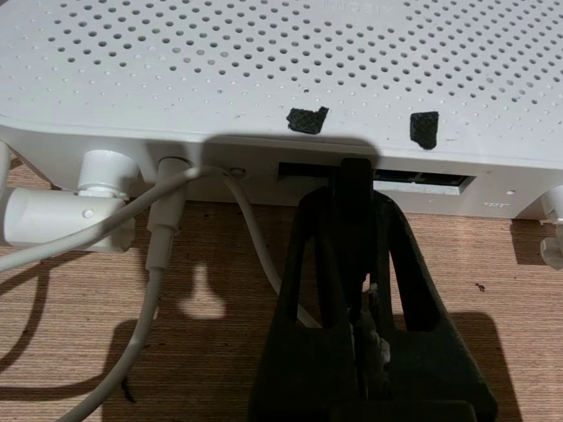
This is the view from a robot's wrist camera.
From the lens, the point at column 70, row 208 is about 10cm away.
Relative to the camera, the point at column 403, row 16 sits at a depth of 12cm.
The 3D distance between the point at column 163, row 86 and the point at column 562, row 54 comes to 12cm.
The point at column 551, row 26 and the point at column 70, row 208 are 15cm apart.
